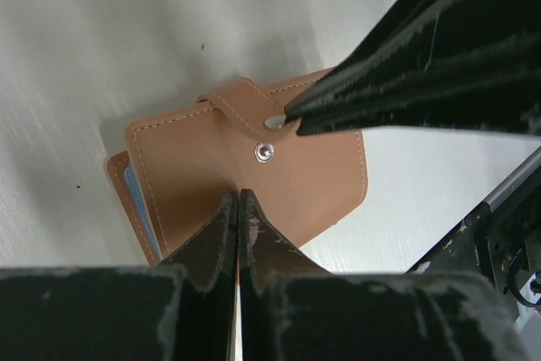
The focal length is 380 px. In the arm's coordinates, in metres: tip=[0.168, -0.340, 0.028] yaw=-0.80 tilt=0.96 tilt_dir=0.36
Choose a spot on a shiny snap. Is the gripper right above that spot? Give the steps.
Shiny snap: at (261, 158)
Going straight down, the gripper lands at: (214, 192)
Offset right in the image ~ 0.010 m
Offset up in the image ~ 0.016 m
Image right, in the arm's axes = (cos(yaw), sin(yaw)) = (cos(-0.80), sin(-0.80)) = (0.697, -0.717)
Image up, in the arm's axes = (-sin(yaw), cos(yaw)) = (0.717, 0.697)
Move = offset right * image right + offset up * image up = 0.010 * (0.697, -0.717) + 0.016 * (0.717, 0.697) = (0.018, 0.004) m
New position = tip + move = (0.168, -0.340) + (0.018, 0.004) = (0.186, -0.336) m
Length of the move = sqrt(0.018**2 + 0.004**2) = 0.018 m
Lined up (within 0.02 m)? 0.018 < 0.02, so yes
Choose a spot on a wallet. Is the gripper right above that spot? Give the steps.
Wallet: at (205, 150)
Going straight down, the gripper lands at: (214, 192)
Offset right in the image ~ -0.014 m
Offset up in the image ~ 0.020 m
Image right, in the arm's axes = (cos(yaw), sin(yaw)) = (cos(-0.80), sin(-0.80)) = (0.697, -0.717)
Image up, in the arm's axes = (-sin(yaw), cos(yaw)) = (0.717, 0.697)
Move = offset right * image right + offset up * image up = -0.014 * (0.697, -0.717) + 0.020 * (0.717, 0.697) = (0.005, 0.024) m
New position = tip + move = (0.168, -0.340) + (0.005, 0.024) = (0.173, -0.316) m
Length of the move = sqrt(0.005**2 + 0.024**2) = 0.025 m
Lined up (within 0.02 m)? 0.025 >= 0.02, so no
